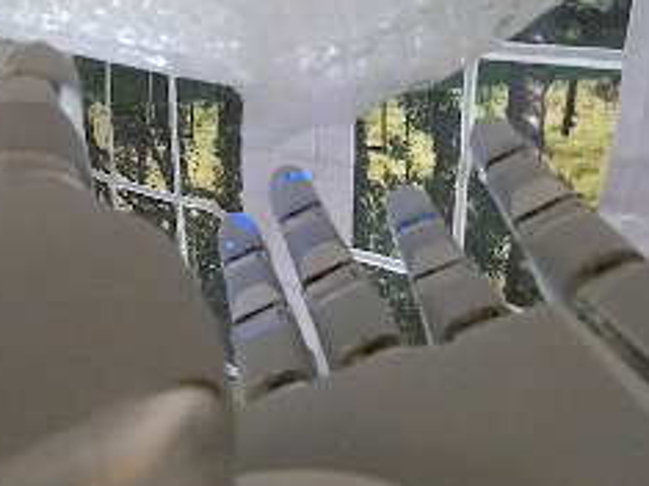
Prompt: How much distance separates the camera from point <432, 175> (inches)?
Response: Point <432, 175> sits about 22.2 inches away.

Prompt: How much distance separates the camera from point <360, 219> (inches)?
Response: Point <360, 219> sits about 24.6 inches away.

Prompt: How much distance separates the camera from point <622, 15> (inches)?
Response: Point <622, 15> sits about 17.4 inches away.

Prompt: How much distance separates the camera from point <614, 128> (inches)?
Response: Point <614, 128> sits about 18.1 inches away.

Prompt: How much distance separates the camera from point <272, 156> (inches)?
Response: Point <272, 156> sits about 26.8 inches away.

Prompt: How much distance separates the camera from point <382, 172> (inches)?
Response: Point <382, 172> sits about 23.5 inches away.

